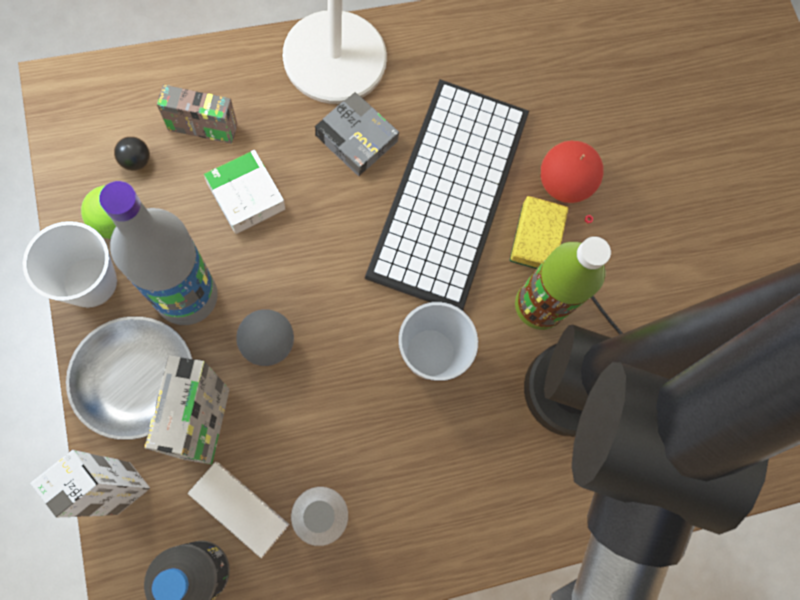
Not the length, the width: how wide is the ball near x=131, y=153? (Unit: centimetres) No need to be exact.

4 cm

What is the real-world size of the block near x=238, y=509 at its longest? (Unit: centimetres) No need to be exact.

Somewhere around 11 cm.

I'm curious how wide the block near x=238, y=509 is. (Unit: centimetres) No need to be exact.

Something like 4 cm.

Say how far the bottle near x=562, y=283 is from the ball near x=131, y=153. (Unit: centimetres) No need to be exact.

That's roughly 54 cm.

